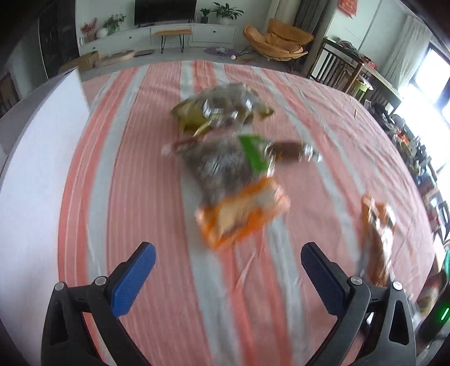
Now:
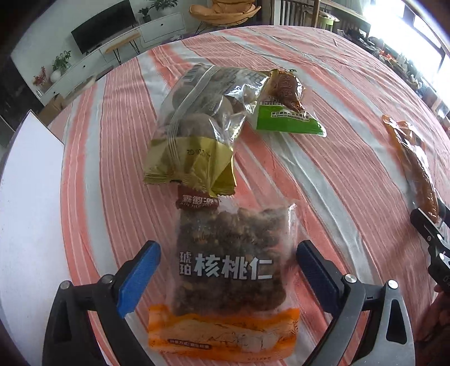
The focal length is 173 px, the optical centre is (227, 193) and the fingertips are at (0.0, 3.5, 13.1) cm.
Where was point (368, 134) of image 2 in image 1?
[342, 207]
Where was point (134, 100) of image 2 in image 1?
[166, 106]
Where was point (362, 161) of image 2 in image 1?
[325, 227]
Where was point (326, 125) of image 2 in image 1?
[307, 190]
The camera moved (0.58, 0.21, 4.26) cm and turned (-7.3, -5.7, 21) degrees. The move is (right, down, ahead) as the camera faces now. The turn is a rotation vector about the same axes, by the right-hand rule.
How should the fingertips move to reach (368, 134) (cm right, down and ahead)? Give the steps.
Same point in image 1: (342, 207)
Lens distortion: too large to triangulate
Depth ≈ 14.9 cm
Right of the camera ≈ 17.2 cm
Down from the camera ≈ -7.2 cm
From the fingertips = (right, down, depth) − fingertips = (17.2, -7.2, 14.9) − (0.0, 3.5, 13.1) = (17.2, -10.7, 1.8) cm
Between the fingers? no
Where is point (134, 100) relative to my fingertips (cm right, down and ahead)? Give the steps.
Same point in image 1: (166, 106)
Lens distortion: too large to triangulate
Depth ≈ 19.7 cm
Right of the camera ≈ -13.4 cm
Down from the camera ≈ -13.4 cm
From the fingertips = (right, down, depth) − fingertips = (-13.4, -13.4, 19.7) − (0.0, 3.5, 13.1) = (-13.4, -16.9, 6.6) cm
Between the fingers? no
